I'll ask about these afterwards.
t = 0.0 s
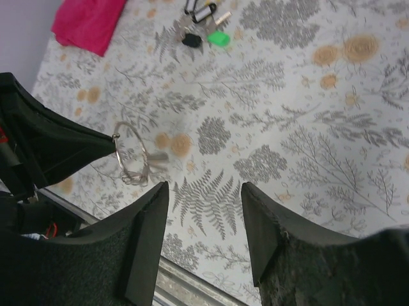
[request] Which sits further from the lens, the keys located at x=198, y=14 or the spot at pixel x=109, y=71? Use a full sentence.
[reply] From the camera's viewpoint, the farther of the spot at pixel x=109, y=71 and the keys located at x=198, y=14 is the spot at pixel x=109, y=71.
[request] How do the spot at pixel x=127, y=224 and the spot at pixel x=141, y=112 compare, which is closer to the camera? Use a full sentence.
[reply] Measured from the camera, the closer of the spot at pixel x=127, y=224 and the spot at pixel x=141, y=112 is the spot at pixel x=127, y=224.
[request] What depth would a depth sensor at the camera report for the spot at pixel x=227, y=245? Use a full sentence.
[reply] The picture puts the spot at pixel x=227, y=245 at a depth of 0.356 m.
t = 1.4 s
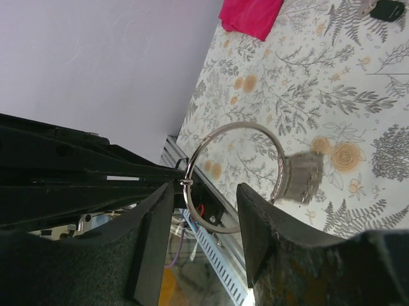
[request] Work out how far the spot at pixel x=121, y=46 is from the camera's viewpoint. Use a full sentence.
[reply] The spot at pixel x=121, y=46 is at a depth of 0.666 m.
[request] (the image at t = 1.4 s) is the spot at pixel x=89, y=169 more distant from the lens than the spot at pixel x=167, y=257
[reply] no
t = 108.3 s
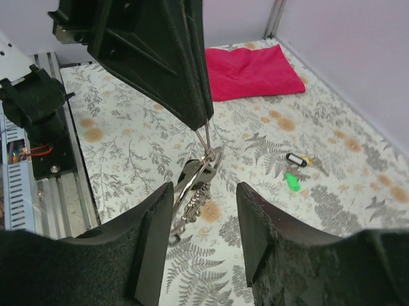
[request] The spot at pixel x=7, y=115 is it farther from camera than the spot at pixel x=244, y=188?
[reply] yes
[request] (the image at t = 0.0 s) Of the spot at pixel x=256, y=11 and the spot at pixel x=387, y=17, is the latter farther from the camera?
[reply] no
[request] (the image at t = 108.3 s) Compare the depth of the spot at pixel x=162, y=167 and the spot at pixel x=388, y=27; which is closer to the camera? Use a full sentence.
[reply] Between the spot at pixel x=388, y=27 and the spot at pixel x=162, y=167, the nearer to the camera turns out to be the spot at pixel x=162, y=167.
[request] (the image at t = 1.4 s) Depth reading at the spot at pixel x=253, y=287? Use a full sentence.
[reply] From the lens, the spot at pixel x=253, y=287 is about 0.100 m away.
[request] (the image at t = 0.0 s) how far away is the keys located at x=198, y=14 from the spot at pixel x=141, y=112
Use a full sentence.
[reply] The 3D distance between the spot at pixel x=141, y=112 and the keys located at x=198, y=14 comes to 0.204 m.
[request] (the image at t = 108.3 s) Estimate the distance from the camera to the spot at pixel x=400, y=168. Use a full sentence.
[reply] The range from the camera to the spot at pixel x=400, y=168 is 0.591 m.
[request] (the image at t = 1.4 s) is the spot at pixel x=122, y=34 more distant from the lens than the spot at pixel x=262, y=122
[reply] yes
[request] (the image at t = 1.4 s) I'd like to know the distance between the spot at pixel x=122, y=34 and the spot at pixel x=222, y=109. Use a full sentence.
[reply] The direct distance between the spot at pixel x=122, y=34 and the spot at pixel x=222, y=109 works out to 0.341 m.
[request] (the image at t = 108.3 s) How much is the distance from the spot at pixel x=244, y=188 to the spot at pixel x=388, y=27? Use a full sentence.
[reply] distance from the spot at pixel x=244, y=188 to the spot at pixel x=388, y=27 is roughly 0.706 m
